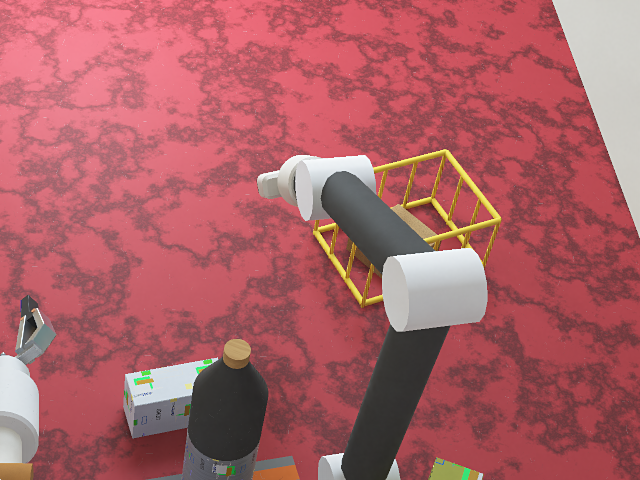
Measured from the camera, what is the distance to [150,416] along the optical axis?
5.519 feet

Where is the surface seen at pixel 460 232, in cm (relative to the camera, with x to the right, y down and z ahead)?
(20.7, -1.1, 189.9)

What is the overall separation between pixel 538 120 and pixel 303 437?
82.8cm

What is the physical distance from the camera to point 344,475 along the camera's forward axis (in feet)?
5.025

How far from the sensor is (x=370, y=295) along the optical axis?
194.2 centimetres

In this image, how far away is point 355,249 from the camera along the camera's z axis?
1900mm

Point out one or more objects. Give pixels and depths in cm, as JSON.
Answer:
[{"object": "bottle", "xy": [226, 418], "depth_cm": 146.2}]

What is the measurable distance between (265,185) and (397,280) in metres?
0.480

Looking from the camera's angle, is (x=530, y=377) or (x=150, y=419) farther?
(x=530, y=377)

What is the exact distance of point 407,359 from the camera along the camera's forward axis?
1.320 meters

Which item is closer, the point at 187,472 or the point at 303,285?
the point at 187,472

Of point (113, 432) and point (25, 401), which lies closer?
point (25, 401)

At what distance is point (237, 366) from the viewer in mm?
1436

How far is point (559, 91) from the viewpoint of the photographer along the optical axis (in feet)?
7.714

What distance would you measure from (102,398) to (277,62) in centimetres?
79.1

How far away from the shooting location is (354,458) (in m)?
1.493

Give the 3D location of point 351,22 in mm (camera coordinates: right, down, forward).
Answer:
(59, -405, 2402)

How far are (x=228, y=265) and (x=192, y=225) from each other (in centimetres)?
9.6
